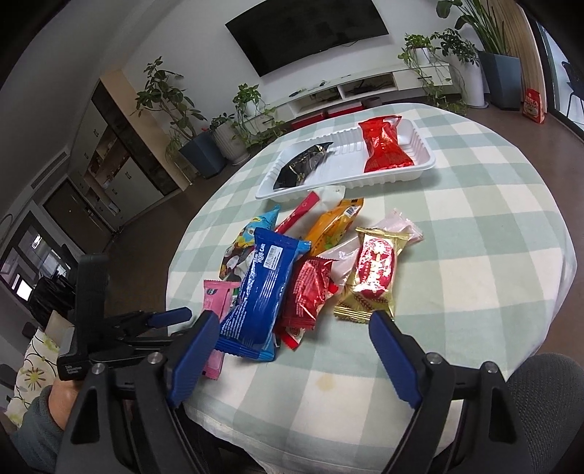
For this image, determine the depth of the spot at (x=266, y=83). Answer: Approximately 1.770 m.
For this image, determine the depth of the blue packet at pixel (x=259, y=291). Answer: Approximately 0.181 m.
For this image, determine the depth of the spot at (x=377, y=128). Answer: Approximately 0.281 m.
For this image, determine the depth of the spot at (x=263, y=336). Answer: Approximately 0.175 m.
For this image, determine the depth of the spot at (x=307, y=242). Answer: Approximately 0.221 m.
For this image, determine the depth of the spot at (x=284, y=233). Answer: Approximately 0.235 m.
